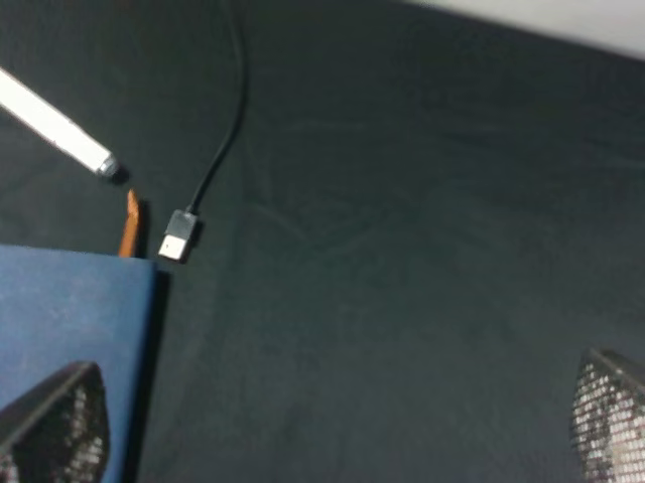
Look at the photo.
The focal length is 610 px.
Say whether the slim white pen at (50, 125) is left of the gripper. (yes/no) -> Yes.
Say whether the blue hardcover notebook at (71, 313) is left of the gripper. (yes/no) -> Yes.
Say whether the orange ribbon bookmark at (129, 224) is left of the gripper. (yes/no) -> Yes.
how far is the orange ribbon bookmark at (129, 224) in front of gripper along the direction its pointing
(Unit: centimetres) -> 23.1cm along the approach axis.
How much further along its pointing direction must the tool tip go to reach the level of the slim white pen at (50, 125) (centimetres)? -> About 26.6cm.
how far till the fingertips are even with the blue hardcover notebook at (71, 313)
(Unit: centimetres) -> 17.5cm in the pointing direction.
